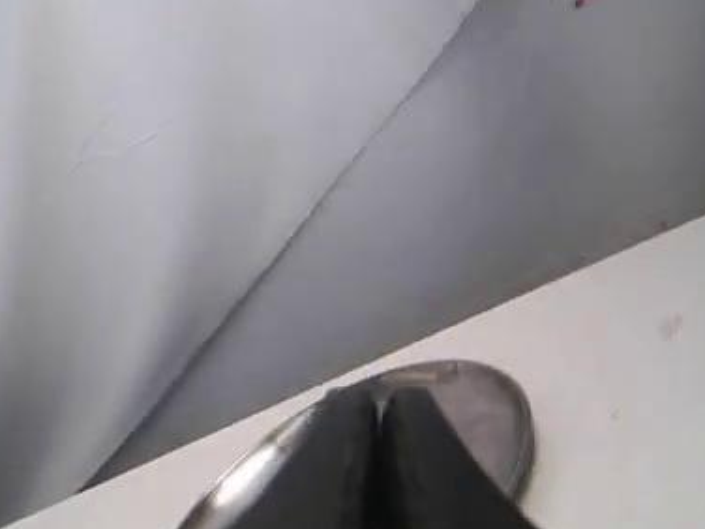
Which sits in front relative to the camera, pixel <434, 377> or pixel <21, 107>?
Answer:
Pixel <434, 377>.
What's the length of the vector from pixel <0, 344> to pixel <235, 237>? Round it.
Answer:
12 inches.
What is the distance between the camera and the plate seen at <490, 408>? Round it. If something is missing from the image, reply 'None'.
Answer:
23 inches.
